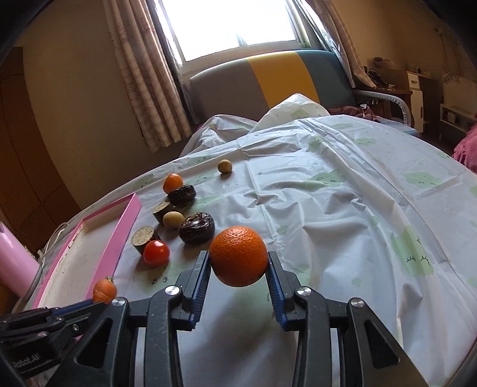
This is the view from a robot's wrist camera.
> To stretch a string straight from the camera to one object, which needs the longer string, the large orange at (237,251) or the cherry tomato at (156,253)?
The cherry tomato
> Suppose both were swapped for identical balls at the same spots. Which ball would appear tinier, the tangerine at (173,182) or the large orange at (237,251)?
The tangerine
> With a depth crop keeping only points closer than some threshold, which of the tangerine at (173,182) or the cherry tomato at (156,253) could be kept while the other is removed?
The cherry tomato
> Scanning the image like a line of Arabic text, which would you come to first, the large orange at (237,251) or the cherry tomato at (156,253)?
The large orange
